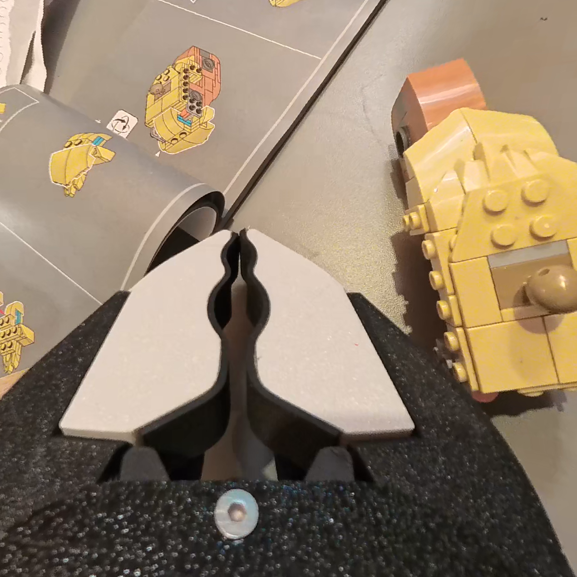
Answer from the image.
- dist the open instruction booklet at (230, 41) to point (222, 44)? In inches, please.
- ~0.2 in
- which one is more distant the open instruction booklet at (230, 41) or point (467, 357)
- the open instruction booklet at (230, 41)
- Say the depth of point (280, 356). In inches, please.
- ~3.1 in
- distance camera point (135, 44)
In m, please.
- ~0.190 m
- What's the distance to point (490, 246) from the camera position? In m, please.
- ~0.093 m
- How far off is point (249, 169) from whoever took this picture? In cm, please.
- ~16.1 cm
